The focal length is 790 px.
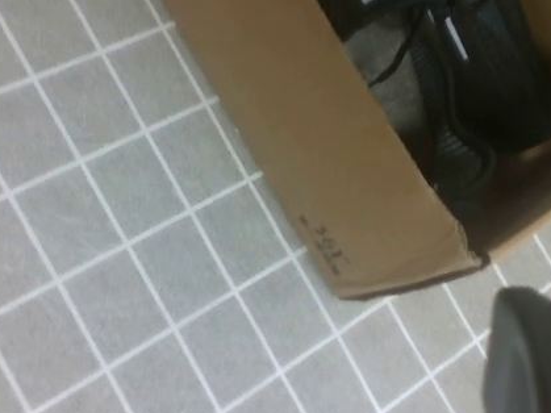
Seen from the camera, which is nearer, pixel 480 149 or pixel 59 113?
pixel 59 113

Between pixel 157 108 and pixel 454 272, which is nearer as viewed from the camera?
pixel 454 272

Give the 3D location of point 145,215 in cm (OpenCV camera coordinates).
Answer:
(-6.7, 0.4, 40.4)

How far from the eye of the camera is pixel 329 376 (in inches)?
16.68

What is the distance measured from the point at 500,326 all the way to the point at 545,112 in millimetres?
375

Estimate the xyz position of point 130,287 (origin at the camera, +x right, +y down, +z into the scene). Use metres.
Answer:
(-0.072, 0.040, 0.391)

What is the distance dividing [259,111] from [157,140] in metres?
0.057

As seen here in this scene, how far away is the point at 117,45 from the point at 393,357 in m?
0.228

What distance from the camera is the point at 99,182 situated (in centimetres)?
39.8

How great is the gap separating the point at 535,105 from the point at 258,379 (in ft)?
0.728

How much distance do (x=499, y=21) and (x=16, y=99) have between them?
10.46 inches

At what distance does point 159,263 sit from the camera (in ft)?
1.314

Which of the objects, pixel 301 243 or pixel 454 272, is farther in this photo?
pixel 301 243

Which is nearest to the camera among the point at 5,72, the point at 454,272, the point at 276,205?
the point at 454,272

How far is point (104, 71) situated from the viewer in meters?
0.414

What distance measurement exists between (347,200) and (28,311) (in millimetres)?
159

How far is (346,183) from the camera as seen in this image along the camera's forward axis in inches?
14.68

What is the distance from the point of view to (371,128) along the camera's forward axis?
33.7cm

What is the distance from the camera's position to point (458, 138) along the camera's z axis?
0.463 m

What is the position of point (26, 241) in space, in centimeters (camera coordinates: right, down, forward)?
(-11.9, 1.7, 37.6)

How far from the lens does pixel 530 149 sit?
1.688 feet

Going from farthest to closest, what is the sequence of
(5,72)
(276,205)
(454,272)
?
(276,205) → (5,72) → (454,272)

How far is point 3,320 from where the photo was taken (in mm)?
363
